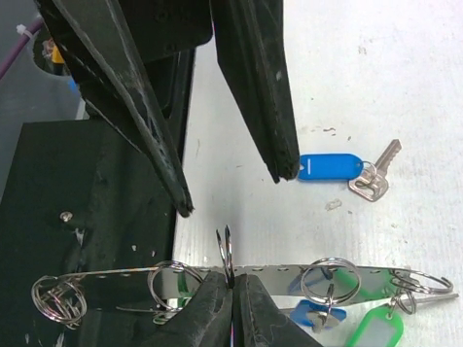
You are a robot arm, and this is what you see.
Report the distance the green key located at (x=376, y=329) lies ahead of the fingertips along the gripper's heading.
3.6 centimetres
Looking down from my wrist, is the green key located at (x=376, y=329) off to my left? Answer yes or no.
No
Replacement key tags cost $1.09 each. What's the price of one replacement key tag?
$1.09 each
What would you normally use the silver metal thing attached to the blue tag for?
It's a key, so it's normally used for opening and closing a lock.
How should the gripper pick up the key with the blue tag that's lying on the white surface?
Grip it by the blue plastic tag, since that's thicker and easier to hold than the thin metal key.
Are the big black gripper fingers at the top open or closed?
They're open, with a clear gap between the tips.
